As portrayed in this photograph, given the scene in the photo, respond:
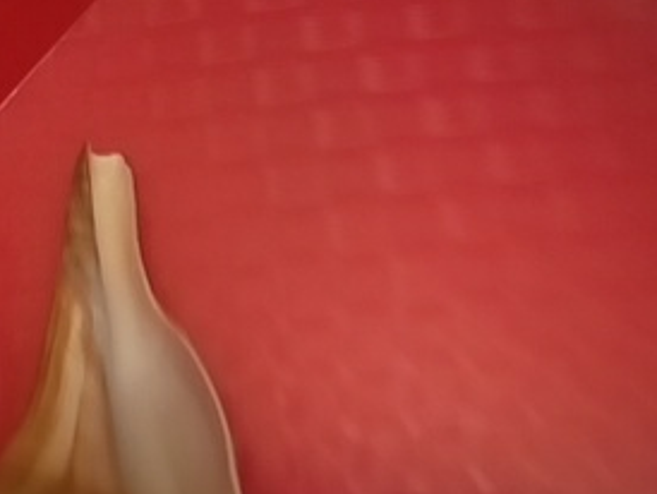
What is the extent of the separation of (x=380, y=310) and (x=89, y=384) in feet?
0.149

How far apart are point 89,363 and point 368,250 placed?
0.153ft

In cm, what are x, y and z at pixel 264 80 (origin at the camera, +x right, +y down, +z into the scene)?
(-1.0, -2.7, 13.5)

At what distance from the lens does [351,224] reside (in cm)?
12.7

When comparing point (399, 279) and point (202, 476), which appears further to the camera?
point (399, 279)

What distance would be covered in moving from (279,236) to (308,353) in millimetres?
19

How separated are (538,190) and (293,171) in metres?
0.038

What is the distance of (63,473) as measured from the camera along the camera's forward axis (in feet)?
0.302

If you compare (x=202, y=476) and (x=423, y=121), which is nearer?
(x=202, y=476)

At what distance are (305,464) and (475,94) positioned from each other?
6.5 centimetres

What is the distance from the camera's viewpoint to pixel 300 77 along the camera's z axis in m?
0.135

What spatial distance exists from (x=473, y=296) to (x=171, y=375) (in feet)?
0.157

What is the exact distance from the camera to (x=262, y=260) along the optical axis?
0.124 meters

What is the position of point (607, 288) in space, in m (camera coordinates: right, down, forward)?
(0.042, 0.006, 0.125)

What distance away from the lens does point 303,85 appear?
135 mm

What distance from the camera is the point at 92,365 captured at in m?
0.102

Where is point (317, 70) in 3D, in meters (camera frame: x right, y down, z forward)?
(-0.002, -0.029, 0.136)

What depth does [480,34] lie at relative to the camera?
5.47 inches

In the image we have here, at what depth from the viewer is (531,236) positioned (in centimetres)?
12.7

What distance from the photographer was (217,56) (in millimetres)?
137
